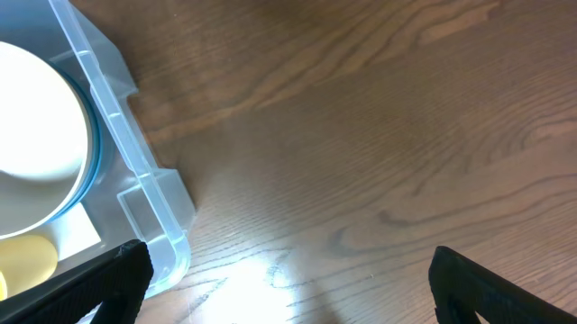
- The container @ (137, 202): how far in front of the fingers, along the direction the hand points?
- 21.9 centimeters
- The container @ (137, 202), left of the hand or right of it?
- left
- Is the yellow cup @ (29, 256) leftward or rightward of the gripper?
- left
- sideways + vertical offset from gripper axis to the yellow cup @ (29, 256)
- left by 26.3 centimeters, down by 14.1 centimeters
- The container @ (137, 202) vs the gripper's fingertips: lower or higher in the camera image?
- higher
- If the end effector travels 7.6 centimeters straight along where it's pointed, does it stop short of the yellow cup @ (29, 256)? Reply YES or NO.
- YES
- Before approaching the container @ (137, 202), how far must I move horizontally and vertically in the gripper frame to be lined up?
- left by 17.7 centimeters, down by 11.7 centimeters
